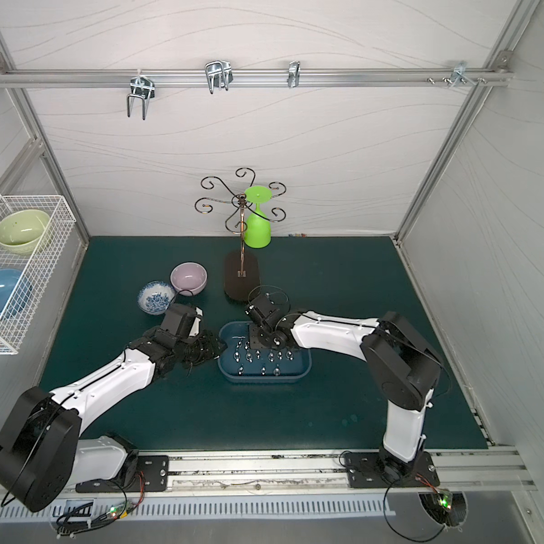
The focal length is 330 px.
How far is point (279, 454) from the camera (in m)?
0.787
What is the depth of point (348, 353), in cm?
59.3
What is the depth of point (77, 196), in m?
1.126
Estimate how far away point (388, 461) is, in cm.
66.4
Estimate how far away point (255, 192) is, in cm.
89.5
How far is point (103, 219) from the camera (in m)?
1.204
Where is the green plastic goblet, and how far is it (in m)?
(257, 227), 0.947 m
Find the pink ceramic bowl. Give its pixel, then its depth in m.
(187, 278), 1.070 m
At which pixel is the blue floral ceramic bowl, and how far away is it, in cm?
(157, 297), 105.1 cm
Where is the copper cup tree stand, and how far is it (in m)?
(243, 267), 1.078 m
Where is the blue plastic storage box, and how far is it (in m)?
(240, 361), 0.912 m
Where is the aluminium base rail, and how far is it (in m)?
(429, 472), 0.751 m
